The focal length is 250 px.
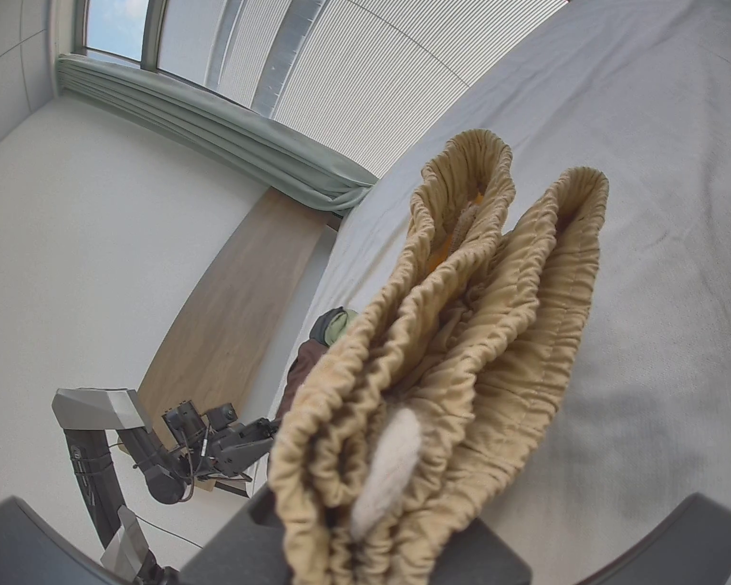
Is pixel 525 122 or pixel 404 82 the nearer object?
pixel 525 122

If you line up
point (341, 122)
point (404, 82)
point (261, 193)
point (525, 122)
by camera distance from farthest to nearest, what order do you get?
1. point (261, 193)
2. point (341, 122)
3. point (404, 82)
4. point (525, 122)

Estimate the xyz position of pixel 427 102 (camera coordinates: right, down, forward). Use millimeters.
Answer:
(287, -855, 943)

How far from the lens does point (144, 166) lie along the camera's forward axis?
0.978 m

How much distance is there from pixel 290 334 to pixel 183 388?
1.608 ft

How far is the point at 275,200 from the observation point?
1.276m

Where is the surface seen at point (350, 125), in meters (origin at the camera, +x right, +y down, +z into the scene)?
(-0.065, -0.828, 1.094)

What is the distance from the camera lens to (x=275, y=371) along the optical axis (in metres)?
0.942

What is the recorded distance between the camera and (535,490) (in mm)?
134

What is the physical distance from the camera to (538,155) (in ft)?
0.989

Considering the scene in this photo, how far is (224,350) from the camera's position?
0.866m

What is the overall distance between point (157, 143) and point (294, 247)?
1126 mm

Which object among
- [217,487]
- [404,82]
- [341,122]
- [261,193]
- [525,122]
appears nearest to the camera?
[525,122]

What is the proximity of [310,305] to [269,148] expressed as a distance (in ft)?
2.771

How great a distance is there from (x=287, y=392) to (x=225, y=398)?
1.330ft

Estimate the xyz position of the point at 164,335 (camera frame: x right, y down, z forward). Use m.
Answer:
(-0.790, 0.163, 0.786)

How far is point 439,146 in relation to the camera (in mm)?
699

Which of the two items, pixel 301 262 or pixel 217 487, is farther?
pixel 301 262

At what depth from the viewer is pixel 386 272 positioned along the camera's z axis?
572 mm

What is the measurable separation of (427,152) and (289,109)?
0.785m

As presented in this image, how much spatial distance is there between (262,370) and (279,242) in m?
0.633

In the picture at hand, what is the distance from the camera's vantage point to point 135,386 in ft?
2.124

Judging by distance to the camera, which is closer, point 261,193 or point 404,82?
point 404,82
